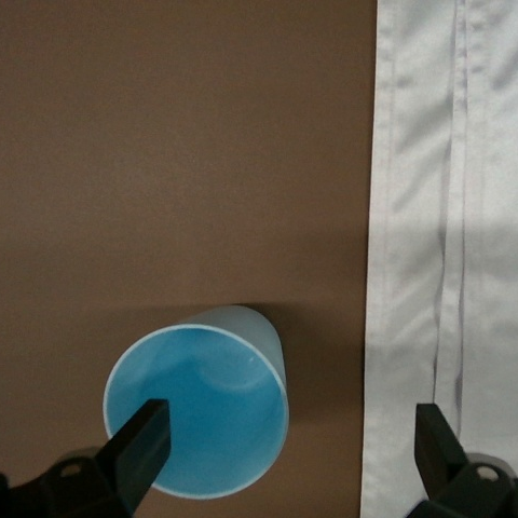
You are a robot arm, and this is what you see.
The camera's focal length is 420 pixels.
the cloth at <514, 290> depth (from camera)	24.7 cm
sensor-to-blue cup at <214, 364> distance	25.4 cm
jaw alignment to the cloth at <514, 290>	12.6 cm right / 3.9 cm up
